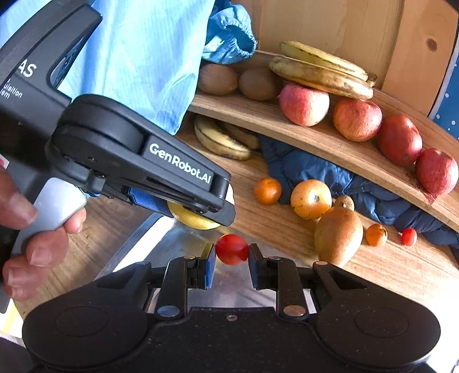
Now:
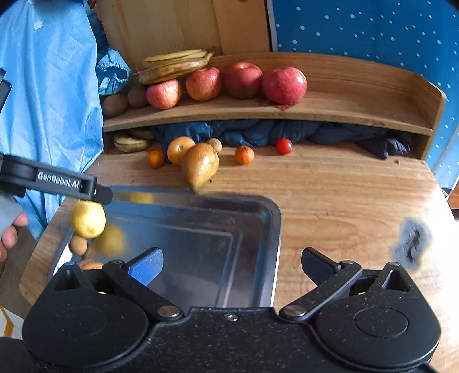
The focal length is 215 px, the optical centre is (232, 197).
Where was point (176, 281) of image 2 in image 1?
out of view
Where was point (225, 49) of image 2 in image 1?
[387, 86]
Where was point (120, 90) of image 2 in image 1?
[232, 63]
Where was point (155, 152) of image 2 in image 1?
[272, 184]
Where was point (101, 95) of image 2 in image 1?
[203, 59]
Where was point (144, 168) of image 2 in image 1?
[244, 194]
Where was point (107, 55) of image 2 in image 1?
[232, 8]
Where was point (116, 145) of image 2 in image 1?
[200, 135]
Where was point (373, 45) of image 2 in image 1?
out of view
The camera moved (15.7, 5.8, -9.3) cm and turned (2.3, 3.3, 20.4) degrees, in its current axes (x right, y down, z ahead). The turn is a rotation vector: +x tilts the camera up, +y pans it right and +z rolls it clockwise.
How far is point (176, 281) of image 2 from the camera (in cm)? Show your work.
In image 1: out of view, so can't triangulate
Estimated depth ≈ 21.6 cm
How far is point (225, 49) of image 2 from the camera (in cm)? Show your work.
In image 1: (387, 86)
Lens distortion: too large to triangulate
Estimated depth ≈ 33.3 cm
